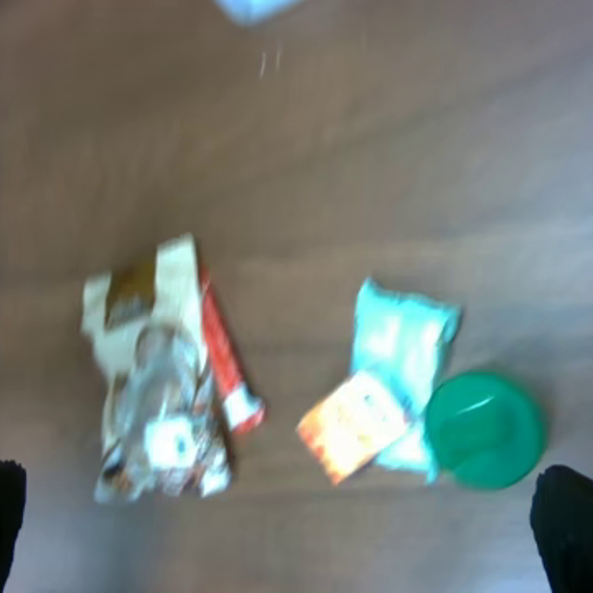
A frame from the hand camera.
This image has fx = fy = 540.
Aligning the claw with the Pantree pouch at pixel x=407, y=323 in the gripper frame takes 9cm to the right and 10cm down.
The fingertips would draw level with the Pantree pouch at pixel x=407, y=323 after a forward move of 26cm.
